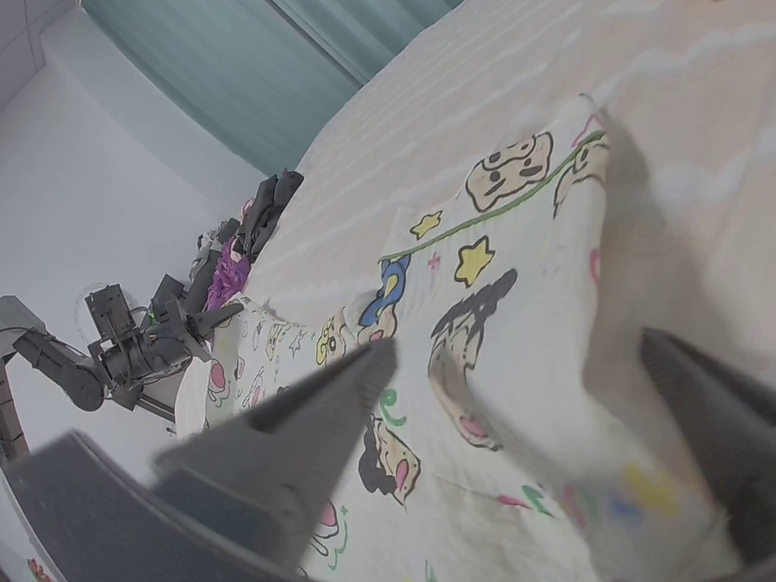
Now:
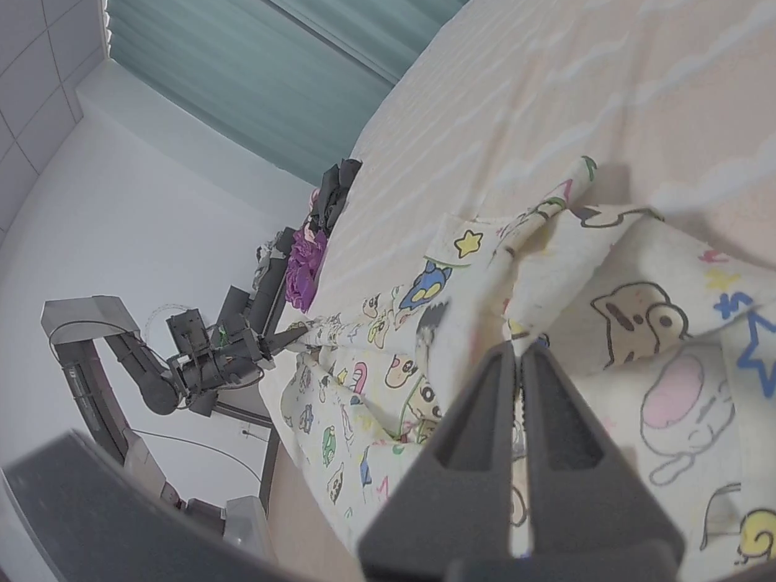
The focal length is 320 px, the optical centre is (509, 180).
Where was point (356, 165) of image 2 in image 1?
[298, 179]
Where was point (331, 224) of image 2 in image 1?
[257, 250]
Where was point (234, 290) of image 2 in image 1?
[168, 278]
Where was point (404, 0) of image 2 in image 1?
out of view
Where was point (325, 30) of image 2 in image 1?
[299, 15]
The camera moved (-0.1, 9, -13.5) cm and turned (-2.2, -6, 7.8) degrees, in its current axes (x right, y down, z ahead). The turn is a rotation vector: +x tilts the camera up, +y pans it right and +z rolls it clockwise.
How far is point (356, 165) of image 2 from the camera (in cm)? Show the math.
Match in image 1: (298, 179)
Lens distortion: too large to triangulate
Depth by eye ≈ 99.3 cm
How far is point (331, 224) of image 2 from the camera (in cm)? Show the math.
Match in image 1: (257, 250)
Lens distortion: too large to triangulate
Depth by eye ≈ 83.3 cm
